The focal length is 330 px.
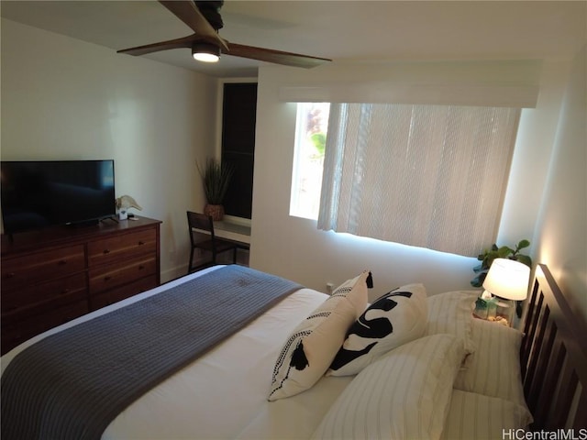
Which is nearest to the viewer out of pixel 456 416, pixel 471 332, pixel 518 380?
pixel 456 416

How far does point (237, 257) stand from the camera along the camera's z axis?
14.4 ft

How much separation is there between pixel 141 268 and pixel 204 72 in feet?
7.62

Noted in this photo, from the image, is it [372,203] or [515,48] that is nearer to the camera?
[515,48]

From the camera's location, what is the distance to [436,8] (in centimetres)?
165

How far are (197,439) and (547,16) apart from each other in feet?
7.88

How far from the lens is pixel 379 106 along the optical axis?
2.79 metres

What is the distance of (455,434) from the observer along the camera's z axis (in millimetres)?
1111

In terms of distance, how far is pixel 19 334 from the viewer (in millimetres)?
2354

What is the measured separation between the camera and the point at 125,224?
3.05 m

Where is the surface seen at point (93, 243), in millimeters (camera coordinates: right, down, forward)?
(-1624, 190, 2713)

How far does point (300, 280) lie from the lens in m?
3.46

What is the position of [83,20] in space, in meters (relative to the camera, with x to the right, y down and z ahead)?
(-1.42, -1.35, 2.27)

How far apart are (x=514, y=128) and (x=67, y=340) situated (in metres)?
3.00

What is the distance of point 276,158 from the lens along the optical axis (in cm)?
339

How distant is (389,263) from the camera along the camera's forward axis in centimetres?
301

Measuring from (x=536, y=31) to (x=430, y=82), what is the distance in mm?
803

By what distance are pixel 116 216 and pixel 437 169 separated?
9.58ft

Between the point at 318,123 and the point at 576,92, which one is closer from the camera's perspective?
the point at 576,92

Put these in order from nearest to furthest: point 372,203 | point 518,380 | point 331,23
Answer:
point 518,380 < point 331,23 < point 372,203

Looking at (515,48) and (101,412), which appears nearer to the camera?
(101,412)

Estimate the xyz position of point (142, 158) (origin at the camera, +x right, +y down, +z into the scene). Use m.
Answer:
(-1.57, -0.65, 3.49)

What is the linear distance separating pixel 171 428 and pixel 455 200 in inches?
95.1
